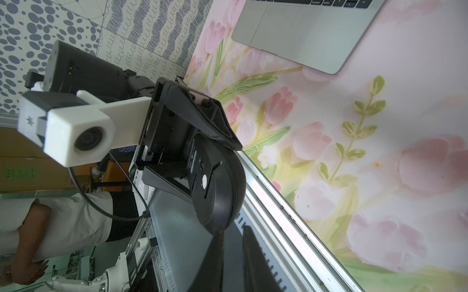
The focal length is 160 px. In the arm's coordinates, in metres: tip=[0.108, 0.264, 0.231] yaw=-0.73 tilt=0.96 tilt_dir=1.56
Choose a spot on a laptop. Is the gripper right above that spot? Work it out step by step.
Laptop: pixel (309, 31)
Going straight down, the gripper lands at: (330, 200)
Error right in the picture ≈ -0.002 m
Error up in the picture ≈ 0.277 m
Picture right, in the arm's axes = (cos(yaw), sin(yaw)) = (cos(-0.73), sin(-0.73)) = (0.745, -0.667)
Picture up, in the arm's axes = (-sin(yaw), cos(yaw)) = (0.667, 0.745)
Move = error right × picture right + error up × picture up = -0.002 × (0.745, -0.667) + 0.277 × (0.667, 0.745) = (0.183, 0.208) m
Target = tip + move = (0.108, 0.264) + (0.183, 0.208) = (0.291, 0.472) m
Length of the move = √(0.183² + 0.208²) = 0.277 m
Lined up (within 0.02 m)? 0.277 ≥ 0.02, so no
